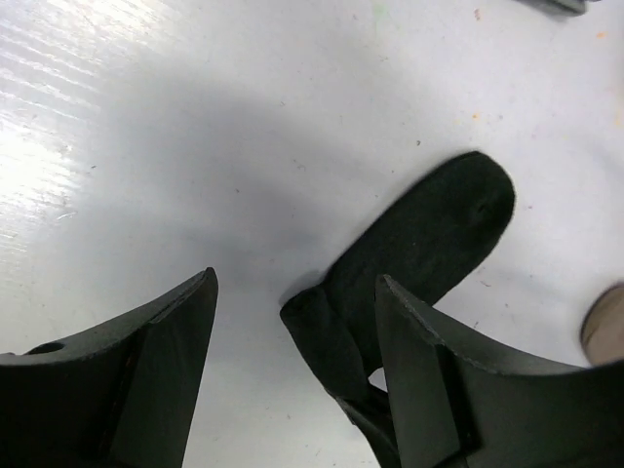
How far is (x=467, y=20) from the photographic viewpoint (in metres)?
0.210

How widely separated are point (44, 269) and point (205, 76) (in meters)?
0.115

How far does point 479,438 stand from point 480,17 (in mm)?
227

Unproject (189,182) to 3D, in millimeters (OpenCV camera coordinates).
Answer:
(-59, -26, 185)

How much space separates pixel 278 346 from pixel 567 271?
26.9cm

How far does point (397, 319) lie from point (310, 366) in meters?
0.131

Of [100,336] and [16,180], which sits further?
[16,180]

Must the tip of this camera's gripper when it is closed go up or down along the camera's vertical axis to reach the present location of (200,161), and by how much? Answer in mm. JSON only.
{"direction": "up", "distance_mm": 54}

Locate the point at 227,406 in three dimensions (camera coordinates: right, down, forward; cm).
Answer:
(-5.3, 10.9, 24.5)

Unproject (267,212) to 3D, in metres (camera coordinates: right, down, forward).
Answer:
(-0.023, -0.013, 0.206)

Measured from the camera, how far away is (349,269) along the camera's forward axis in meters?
0.238

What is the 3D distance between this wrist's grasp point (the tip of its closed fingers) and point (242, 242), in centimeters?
6.7

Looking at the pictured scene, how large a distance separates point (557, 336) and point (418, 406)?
35.9 cm

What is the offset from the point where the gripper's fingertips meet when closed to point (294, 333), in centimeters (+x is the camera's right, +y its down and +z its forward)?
(-0.3, 3.9, 7.4)

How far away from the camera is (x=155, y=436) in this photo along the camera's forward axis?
93mm

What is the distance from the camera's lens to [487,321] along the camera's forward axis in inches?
12.47

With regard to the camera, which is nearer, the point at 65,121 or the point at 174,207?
the point at 65,121

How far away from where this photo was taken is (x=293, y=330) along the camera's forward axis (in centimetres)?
22.3

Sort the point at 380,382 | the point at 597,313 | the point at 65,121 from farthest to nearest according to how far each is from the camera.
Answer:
the point at 597,313 → the point at 380,382 → the point at 65,121

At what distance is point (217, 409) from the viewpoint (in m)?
0.243

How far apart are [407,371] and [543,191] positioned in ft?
0.812

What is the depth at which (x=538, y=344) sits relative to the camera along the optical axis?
1.187 feet

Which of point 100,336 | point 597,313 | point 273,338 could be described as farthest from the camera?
point 597,313

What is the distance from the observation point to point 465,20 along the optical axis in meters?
0.210

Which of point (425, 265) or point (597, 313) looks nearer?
point (425, 265)

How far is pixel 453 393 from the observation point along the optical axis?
0.068m

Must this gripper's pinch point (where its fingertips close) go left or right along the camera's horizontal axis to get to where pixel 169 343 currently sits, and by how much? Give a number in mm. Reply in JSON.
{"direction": "left", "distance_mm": 32}
